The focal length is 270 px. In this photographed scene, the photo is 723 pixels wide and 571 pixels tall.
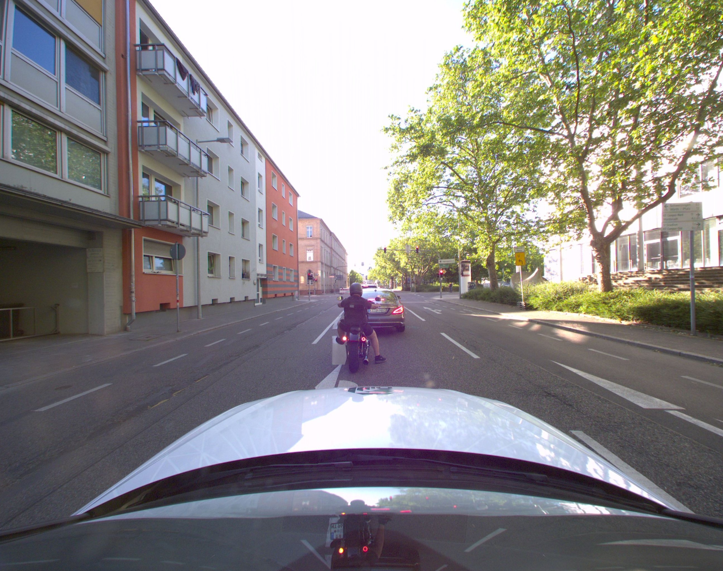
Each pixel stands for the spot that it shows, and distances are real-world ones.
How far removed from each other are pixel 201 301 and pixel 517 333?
45.8ft

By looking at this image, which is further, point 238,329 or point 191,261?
point 191,261

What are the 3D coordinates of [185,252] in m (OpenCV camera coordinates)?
(-6.53, -1.12, 9.74)

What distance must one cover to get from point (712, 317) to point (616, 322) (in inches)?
99.0

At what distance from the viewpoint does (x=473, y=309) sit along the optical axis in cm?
1673

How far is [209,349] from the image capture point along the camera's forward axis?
23.3 ft

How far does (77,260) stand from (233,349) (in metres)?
6.99

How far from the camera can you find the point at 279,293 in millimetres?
25190

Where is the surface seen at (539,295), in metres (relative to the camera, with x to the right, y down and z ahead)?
(8.99, 0.59, 14.02)

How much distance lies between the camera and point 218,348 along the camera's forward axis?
7.18m

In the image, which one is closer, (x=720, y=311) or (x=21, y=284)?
(x=720, y=311)

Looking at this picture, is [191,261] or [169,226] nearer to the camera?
[169,226]

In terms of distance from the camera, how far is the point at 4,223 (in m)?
6.86

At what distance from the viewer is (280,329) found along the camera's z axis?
33.1 feet

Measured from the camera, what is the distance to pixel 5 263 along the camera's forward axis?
358 inches

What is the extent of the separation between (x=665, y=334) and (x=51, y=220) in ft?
56.0

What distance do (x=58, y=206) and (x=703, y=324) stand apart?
17.0 meters

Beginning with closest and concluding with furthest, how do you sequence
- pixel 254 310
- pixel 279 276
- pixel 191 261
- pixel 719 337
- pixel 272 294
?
pixel 719 337, pixel 191 261, pixel 254 310, pixel 272 294, pixel 279 276

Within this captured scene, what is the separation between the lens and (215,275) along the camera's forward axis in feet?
50.5

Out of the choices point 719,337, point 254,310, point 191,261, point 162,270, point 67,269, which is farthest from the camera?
point 254,310

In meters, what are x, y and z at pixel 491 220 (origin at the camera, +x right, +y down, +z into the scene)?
(8.03, -4.03, 17.46)

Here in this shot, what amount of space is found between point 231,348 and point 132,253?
19.6 ft

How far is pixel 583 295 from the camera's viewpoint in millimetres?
11874
